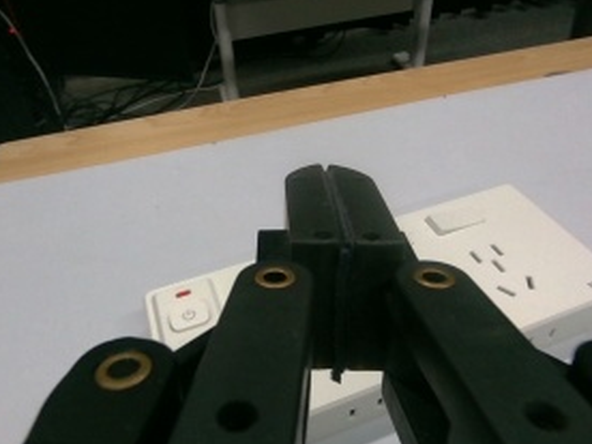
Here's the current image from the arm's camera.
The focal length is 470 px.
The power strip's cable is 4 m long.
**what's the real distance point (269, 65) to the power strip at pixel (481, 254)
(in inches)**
83.3 in.

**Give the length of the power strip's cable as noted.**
4 m

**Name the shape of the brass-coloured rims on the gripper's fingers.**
Round, like rings.

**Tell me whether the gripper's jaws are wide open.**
No, they're closed.

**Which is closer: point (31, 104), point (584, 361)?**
Point (584, 361).

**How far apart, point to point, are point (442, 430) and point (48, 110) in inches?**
72.7 in.

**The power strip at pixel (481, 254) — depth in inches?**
9.3 in.

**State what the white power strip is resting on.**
The pale tabletop.

